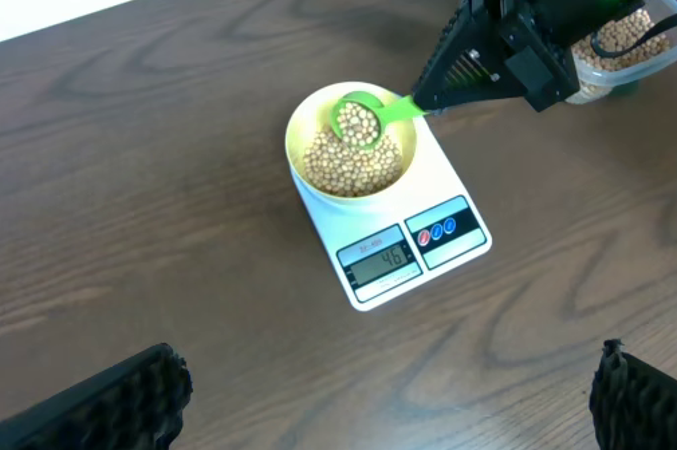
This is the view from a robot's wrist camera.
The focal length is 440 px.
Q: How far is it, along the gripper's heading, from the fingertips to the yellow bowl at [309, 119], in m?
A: roughly 0.337 meters
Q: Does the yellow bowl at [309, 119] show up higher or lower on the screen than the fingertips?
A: higher
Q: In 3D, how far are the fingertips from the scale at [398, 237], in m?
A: roughly 0.327 meters
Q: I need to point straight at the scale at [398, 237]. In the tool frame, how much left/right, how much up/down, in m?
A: 0.004 meters right, then 0.127 meters down
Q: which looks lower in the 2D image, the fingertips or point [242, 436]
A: point [242, 436]
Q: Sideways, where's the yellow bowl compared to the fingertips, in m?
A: 0.080 meters left
